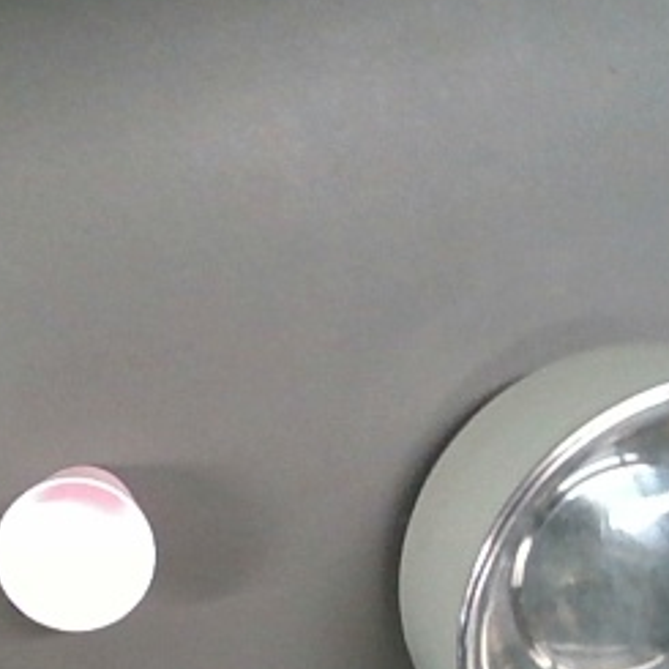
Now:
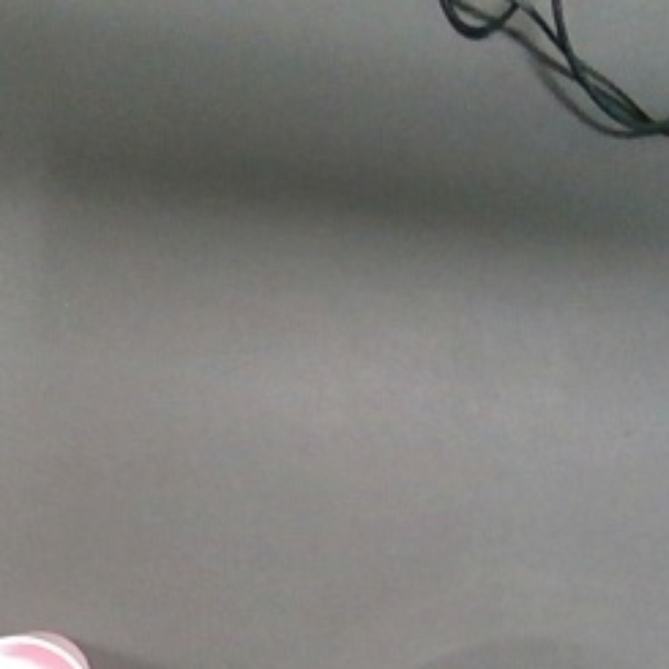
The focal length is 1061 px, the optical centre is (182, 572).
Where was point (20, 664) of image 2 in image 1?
[60, 506]
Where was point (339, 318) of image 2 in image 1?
[273, 37]
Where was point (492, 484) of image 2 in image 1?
[483, 170]
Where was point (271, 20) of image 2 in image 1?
out of view
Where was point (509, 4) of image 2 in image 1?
out of view
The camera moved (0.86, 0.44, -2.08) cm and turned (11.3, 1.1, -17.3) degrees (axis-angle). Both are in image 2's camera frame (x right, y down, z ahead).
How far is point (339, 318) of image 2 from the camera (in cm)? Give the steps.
Match in image 1: (273, 37)
Lens distortion: small
Corrected for the turn = (273, 37) rotated by (-11.3, -1.1, 17.3) degrees = (361, 320)
Shift in x = 361 − 339 = 22 px
Pixels from centre = 361 − 182 = 179 px
Depth = (focal length × move right − pixels from centre × move ahead) ÷ shift = (1061 × 0.86 − 179 × (-2.08)) ÷ 22 = (912.46 − (-372.32)) ÷ 22 = 1284.78 ÷ 22 = 58.4 cm
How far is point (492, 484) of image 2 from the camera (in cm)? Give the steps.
Match in image 1: (483, 170)
Lens distortion: small
Corrected for the turn = (483, 170) rotated by (-11.3, -1.1, 17.3) degrees = (519, 491)
Shift in x = 519 − 492 = 27 px
Pixels from centre = 519 − 182 = 337 px
Depth = (focal length × move right − pixels from centre × move ahead) ÷ shift = (1061 × 0.86 − 337 × (-2.08)) ÷ 27 = (912.46 − (-700.96)) ÷ 27 = 1613.42 ÷ 27 = 59.8 cm
